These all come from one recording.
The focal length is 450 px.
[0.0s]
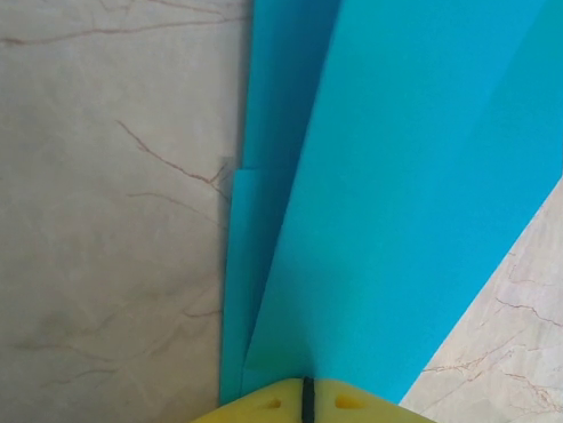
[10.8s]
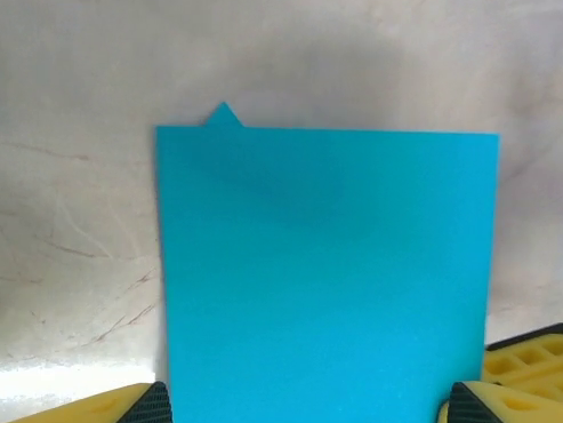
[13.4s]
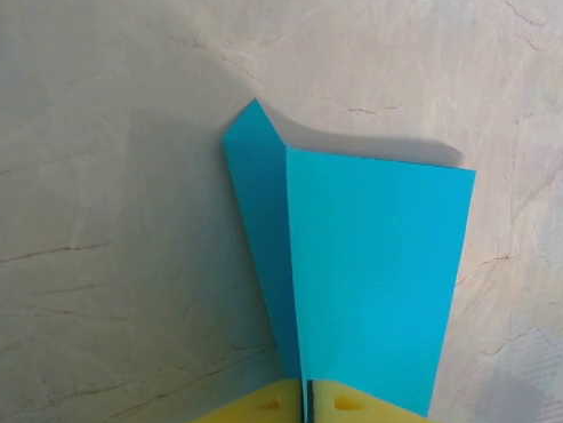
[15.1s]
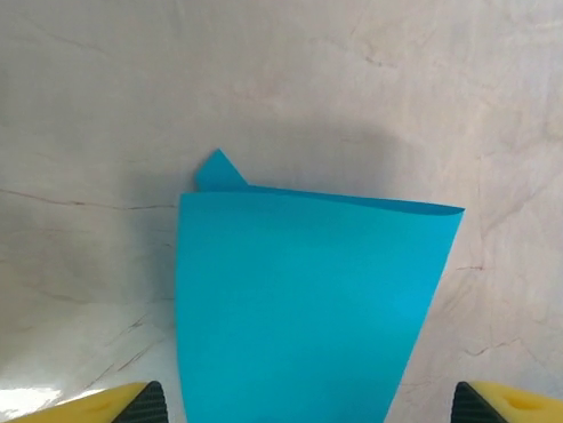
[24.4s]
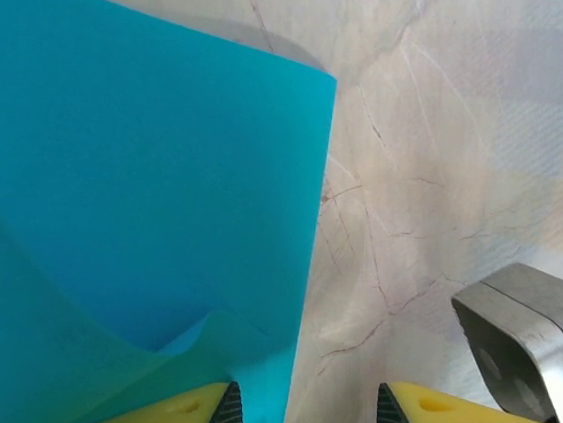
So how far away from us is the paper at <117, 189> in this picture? Relative to the camera, the paper at <117, 189> sits at a depth of 6.6 centimeters.
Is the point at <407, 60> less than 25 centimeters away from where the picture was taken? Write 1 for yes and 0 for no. 1
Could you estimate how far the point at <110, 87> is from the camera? The distance between the camera and the point at <110, 87> comes out to 6.3 centimeters.
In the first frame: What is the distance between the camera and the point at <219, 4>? Looking through the camera, the point at <219, 4> is about 6.8 centimeters away.
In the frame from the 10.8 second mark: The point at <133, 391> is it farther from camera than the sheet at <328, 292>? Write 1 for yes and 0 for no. 0
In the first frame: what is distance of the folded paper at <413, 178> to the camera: From where the picture was taken, the folded paper at <413, 178> is about 8.0 centimeters away.
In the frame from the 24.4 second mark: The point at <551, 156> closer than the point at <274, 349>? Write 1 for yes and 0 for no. 0
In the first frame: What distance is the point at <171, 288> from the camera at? The depth of the point at <171, 288> is 7.2 centimeters.
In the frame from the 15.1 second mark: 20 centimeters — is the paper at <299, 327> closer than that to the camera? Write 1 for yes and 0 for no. 1
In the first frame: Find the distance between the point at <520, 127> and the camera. Seen from the camera, the point at <520, 127> lies at a depth of 9.6 centimeters.
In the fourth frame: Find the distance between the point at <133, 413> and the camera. The point at <133, 413> is at a depth of 7.8 centimeters.
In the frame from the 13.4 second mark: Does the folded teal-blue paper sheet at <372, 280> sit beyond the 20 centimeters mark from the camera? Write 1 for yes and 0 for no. 0
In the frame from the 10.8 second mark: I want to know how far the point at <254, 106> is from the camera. The camera sees the point at <254, 106> at a depth of 13.3 centimeters.
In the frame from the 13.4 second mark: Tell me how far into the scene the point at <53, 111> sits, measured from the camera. Seen from the camera, the point at <53, 111> lies at a depth of 6.2 centimeters.
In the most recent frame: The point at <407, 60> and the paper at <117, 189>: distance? The real-world distance between the point at <407, 60> and the paper at <117, 189> is approximately 8.2 centimeters.
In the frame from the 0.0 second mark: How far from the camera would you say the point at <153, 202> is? From where the picture was taken, the point at <153, 202> is about 6.8 centimeters away.
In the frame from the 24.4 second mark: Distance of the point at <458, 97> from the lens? The camera is separated from the point at <458, 97> by 14.0 centimeters.
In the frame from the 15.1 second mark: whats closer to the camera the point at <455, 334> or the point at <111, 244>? Between the point at <455, 334> and the point at <111, 244>, the one more in the foreground is the point at <111, 244>.
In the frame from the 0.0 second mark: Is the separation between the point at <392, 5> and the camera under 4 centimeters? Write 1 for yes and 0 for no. 0
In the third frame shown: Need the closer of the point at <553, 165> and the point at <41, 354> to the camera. Between the point at <553, 165> and the point at <41, 354>, the one more in the foreground is the point at <41, 354>.
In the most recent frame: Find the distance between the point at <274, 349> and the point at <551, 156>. A straight line from the point at <274, 349> to the point at <551, 156> would be 20.8 centimeters long.
